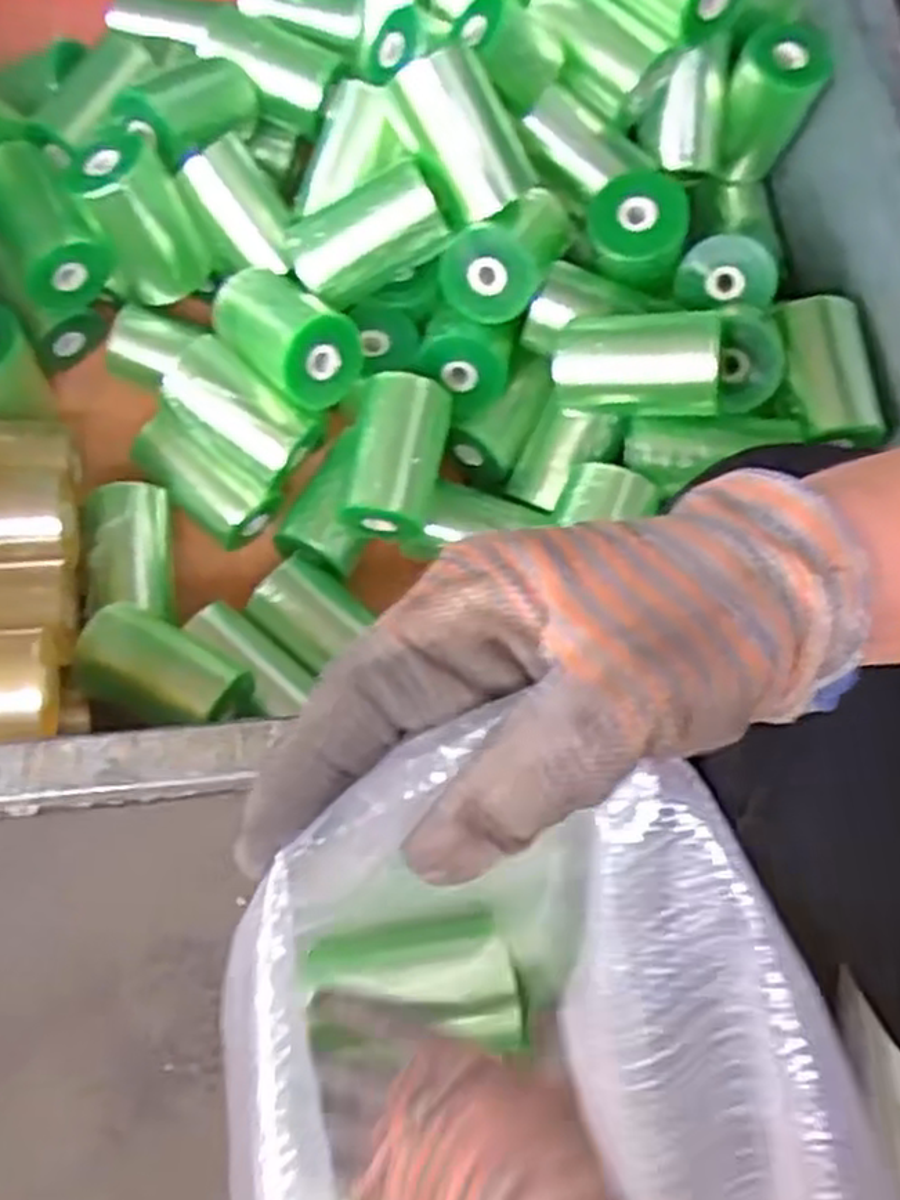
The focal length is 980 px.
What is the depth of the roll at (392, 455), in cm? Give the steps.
Opposite edges: (411, 373), (383, 538)
Physical size ~ 11.8 cm
Size in pixels = sqrt((411 - 383)**2 + (538 - 373)**2) = 167 px
Depth = focal length * physical size / size in pixels = 980 * 11.8 / 167 = 69.2 cm
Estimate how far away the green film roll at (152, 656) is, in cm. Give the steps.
Opposite edges: (81, 630), (245, 712)
Physical size ~ 11.9 cm
Size in pixels = sqrt((245 - 81)**2 + (712 - 630)**2) = 183 px
Depth = focal length * physical size / size in pixels = 980 * 11.9 / 183 = 63.7 cm
